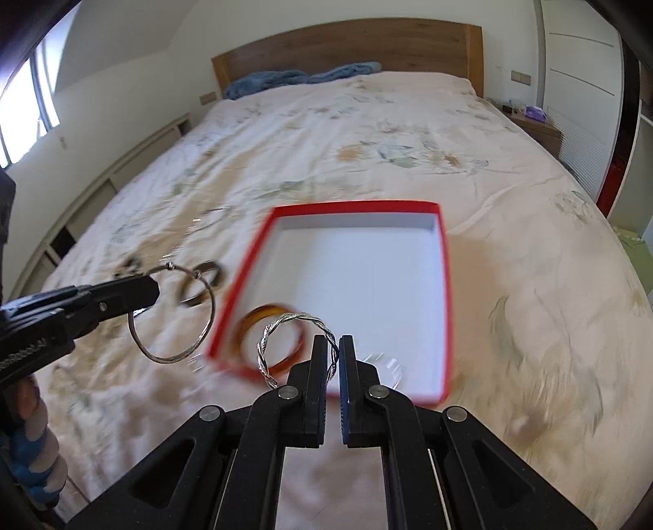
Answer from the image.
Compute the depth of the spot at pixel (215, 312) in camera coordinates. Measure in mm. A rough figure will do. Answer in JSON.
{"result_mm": 270}

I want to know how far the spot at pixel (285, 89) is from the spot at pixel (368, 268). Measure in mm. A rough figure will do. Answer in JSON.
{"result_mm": 1311}

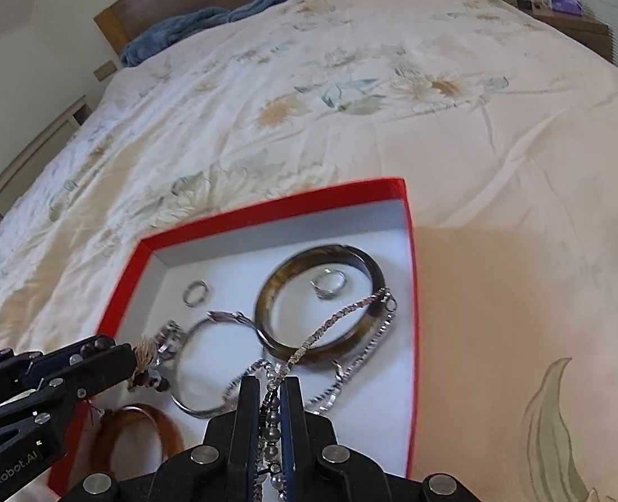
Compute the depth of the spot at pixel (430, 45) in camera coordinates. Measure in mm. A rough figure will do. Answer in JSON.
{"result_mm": 459}

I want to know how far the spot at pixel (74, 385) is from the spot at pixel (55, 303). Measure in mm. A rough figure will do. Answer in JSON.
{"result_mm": 256}

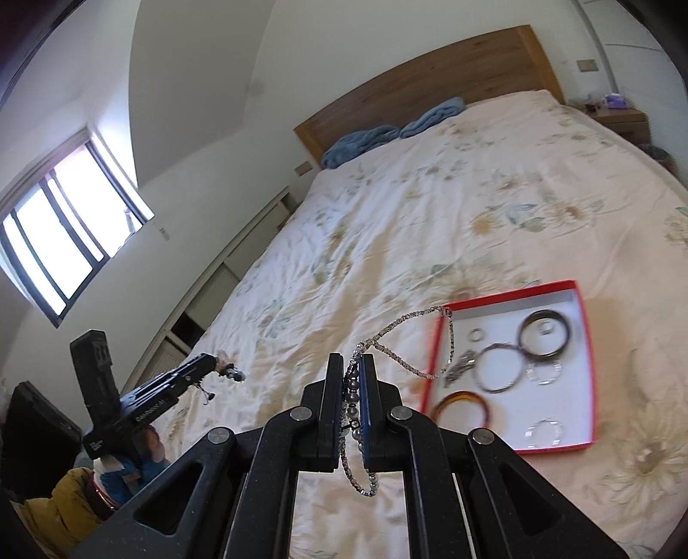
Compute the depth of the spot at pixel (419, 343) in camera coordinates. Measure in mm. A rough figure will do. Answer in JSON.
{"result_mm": 387}

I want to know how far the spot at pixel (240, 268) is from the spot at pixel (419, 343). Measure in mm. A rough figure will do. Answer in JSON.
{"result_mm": 1696}

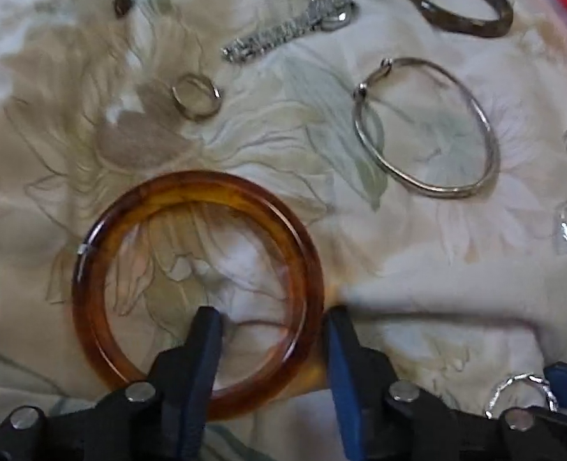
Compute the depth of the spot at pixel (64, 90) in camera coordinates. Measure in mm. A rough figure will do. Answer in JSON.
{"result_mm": 123}

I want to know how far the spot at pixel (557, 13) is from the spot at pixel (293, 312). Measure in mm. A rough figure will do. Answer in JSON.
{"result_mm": 326}

